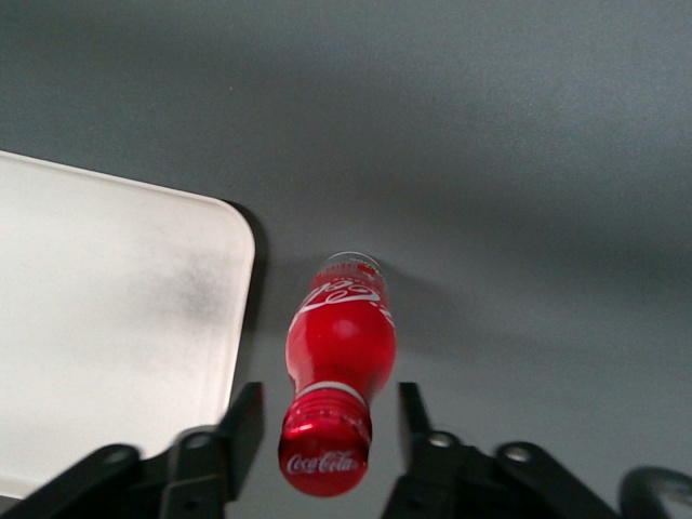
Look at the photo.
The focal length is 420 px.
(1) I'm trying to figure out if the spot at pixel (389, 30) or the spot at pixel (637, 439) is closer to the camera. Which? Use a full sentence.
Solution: For the spot at pixel (389, 30) versus the spot at pixel (637, 439), closer to the camera is the spot at pixel (389, 30).
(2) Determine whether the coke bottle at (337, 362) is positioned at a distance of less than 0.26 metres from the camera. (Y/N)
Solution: Y
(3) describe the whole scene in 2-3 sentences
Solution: The view looks down on a plain grey surface with a white, round-cornered tray at the left. A red Coca-Cola bottle is near the middle, cap end toward the camera. Two black gripper fingers come in from the bottom edge on either side of it.
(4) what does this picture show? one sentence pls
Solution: A red Coca-Cola bottle sits between the black fingers of a gripper on a grey surface, with a white tray to the left.
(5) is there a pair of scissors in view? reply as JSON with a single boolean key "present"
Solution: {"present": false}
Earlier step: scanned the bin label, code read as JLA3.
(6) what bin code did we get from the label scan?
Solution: The bin label code was JLA3.
